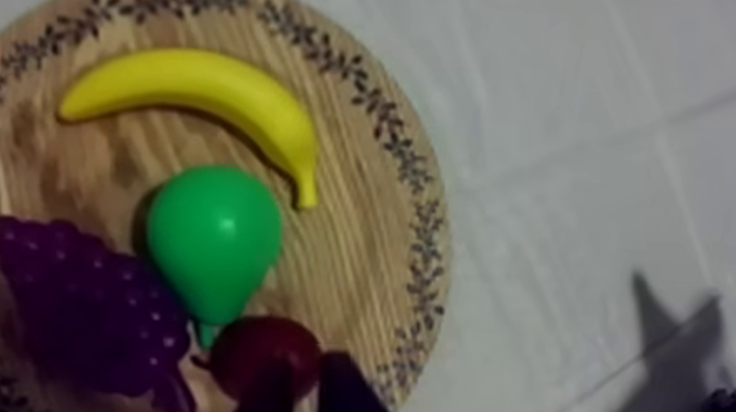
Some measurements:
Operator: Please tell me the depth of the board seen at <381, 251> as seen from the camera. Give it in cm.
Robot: The depth is 39.9cm.
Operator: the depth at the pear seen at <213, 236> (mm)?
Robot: 307mm from the camera.
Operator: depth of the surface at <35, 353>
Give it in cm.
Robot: Roughly 30.5cm.
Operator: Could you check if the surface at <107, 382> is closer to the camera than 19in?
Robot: Yes.
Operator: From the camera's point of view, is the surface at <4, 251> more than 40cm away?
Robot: No.
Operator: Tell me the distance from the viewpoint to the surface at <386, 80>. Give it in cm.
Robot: Estimated at 41.8cm.
